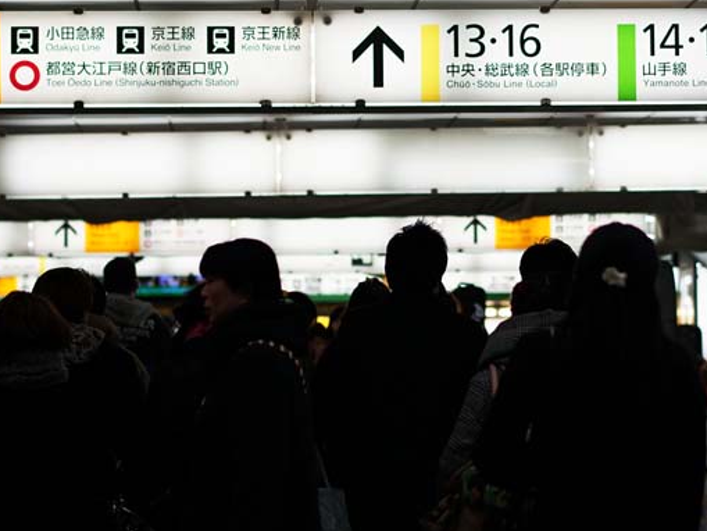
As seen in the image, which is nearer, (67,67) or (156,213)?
(67,67)

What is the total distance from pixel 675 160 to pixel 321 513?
907 centimetres

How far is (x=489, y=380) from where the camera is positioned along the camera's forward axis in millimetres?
5240

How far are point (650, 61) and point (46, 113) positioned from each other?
351 cm

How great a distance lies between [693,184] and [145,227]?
32.4ft

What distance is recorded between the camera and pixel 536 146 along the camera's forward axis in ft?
45.2

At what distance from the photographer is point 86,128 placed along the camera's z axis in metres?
13.4

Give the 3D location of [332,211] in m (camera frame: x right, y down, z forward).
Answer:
(-0.21, -0.55, 17.39)

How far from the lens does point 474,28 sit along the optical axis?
32.5ft

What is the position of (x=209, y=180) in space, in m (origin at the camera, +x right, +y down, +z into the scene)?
(-1.14, -0.68, 13.42)

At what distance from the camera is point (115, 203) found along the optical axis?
1750cm

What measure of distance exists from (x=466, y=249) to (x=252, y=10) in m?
13.3

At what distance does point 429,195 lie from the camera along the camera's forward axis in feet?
48.0

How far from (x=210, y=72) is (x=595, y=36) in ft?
7.38

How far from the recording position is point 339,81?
32.2 ft

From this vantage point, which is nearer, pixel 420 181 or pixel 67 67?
pixel 67 67

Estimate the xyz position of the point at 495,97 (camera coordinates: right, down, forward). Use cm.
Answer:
(81, -96, 988)

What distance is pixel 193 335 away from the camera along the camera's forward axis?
698 cm

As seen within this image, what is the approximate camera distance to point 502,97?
989 cm

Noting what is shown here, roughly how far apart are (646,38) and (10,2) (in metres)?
3.70

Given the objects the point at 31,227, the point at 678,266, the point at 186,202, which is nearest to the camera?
the point at 186,202

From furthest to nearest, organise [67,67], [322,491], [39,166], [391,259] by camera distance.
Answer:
[39,166] > [67,67] > [391,259] > [322,491]

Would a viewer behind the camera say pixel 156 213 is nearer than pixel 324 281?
Yes
